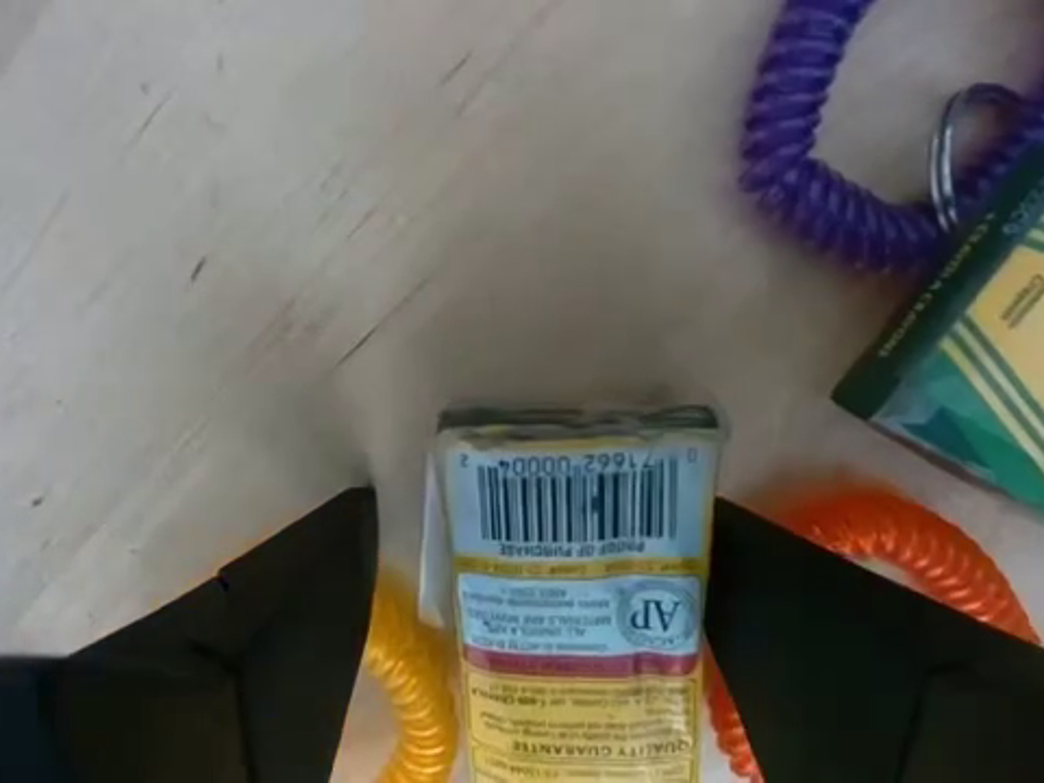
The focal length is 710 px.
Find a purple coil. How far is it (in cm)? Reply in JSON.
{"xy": [890, 131], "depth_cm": 8.0}
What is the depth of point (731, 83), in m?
0.078
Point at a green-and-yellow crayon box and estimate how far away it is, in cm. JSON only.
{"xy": [1032, 327], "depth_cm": 8.3}
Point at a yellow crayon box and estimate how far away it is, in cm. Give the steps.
Pixel: (575, 588)
Edges: (451, 593), (705, 593)
Size in the image = 705 − 451 = 254 px
Real size ≈ 3.2 cm
Depth = focal length × real size ÷ size in the image = 710 × 3.2 ÷ 254 = 8.9 cm
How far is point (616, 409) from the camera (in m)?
0.091
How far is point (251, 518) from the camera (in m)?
0.097
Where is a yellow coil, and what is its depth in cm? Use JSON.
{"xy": [401, 697], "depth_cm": 10.5}
